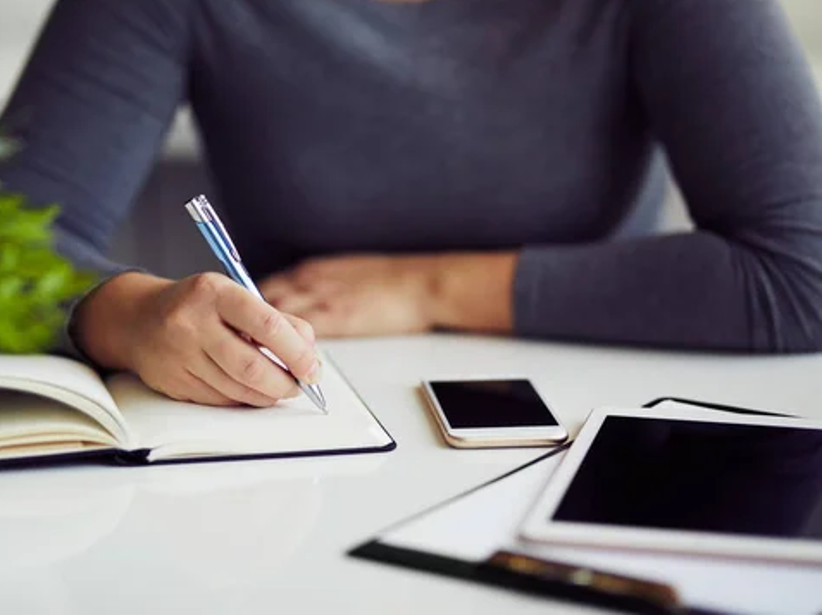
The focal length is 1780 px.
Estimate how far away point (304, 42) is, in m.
1.341
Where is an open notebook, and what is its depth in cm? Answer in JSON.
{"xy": [114, 417], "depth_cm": 90.2}
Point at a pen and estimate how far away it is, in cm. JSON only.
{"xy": [238, 273], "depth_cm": 98.7}
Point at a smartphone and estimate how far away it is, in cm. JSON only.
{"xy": [493, 414], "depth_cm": 97.1}
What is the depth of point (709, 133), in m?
1.217
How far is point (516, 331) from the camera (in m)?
1.185
